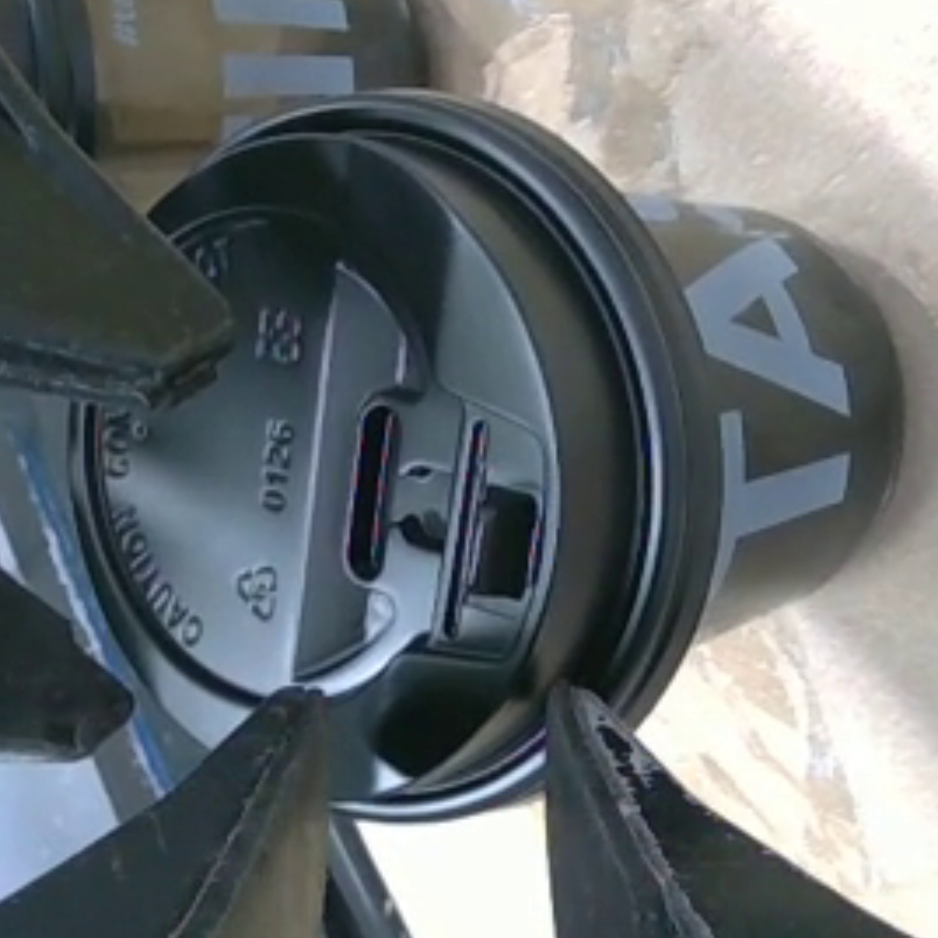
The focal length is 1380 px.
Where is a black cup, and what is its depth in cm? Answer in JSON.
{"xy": [537, 425], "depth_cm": 14.2}
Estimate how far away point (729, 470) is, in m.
0.169
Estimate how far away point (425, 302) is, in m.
0.148
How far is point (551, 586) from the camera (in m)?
0.144
